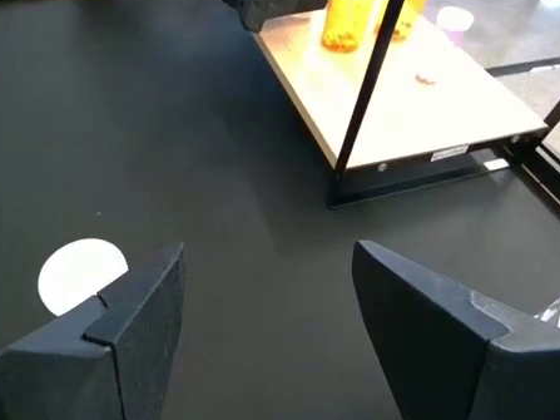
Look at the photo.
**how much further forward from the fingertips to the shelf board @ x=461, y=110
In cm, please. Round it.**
Around 25 cm forward.

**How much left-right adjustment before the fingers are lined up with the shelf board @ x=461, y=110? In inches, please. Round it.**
About 7 in to the right.

